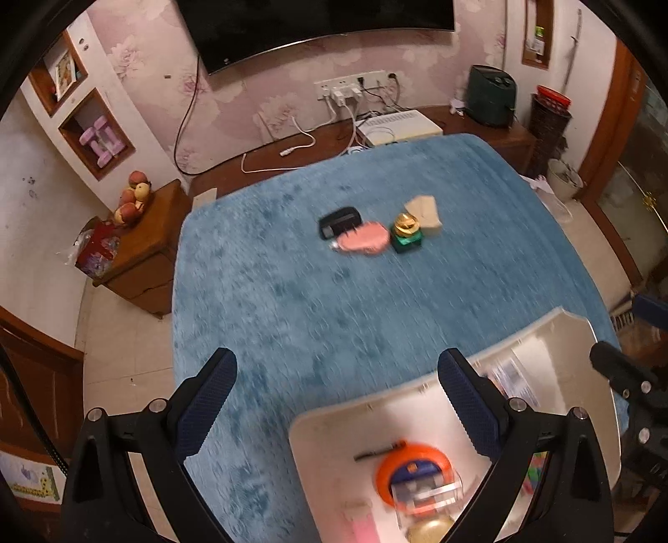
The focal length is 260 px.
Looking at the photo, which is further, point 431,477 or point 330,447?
point 330,447

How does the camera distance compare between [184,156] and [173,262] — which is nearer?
[173,262]

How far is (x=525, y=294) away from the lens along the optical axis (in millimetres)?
271

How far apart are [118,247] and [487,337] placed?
1.217 meters

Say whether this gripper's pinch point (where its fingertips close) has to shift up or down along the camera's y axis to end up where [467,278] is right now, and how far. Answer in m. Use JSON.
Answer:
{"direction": "up", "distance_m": 0.036}

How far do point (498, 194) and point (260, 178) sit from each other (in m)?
0.865

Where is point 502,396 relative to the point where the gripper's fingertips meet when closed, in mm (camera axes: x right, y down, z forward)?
(57, 5, -64)

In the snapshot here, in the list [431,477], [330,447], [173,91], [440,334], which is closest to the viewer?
[431,477]

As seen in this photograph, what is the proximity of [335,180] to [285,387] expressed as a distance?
0.333 m

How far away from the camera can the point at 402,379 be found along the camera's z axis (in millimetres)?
260

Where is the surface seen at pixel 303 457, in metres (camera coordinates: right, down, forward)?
(-0.026, 0.146, 0.174)

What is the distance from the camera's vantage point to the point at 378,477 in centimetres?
19.1

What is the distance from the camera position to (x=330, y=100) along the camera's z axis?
3.091 feet

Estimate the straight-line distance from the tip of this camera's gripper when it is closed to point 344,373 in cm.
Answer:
16.0

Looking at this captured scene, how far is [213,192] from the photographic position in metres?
0.974

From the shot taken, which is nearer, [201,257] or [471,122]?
[201,257]

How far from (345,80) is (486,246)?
100.3cm

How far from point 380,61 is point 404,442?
1276 millimetres

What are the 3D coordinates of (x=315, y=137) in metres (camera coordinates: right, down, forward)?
(-0.088, -0.631, 1.012)

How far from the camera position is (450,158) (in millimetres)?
404

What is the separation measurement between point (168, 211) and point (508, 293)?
3.463 ft

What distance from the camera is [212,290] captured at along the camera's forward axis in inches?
14.05

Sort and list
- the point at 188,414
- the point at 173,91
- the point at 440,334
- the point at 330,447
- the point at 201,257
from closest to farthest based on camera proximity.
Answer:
the point at 188,414 → the point at 330,447 → the point at 440,334 → the point at 201,257 → the point at 173,91

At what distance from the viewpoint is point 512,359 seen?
8.33 inches

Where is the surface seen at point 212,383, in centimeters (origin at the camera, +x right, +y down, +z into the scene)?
(-4.7, 4.0, 8.4)

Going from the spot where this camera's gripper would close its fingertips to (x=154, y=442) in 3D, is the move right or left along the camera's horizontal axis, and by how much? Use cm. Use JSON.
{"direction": "left", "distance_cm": 5.0}

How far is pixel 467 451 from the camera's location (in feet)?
0.669
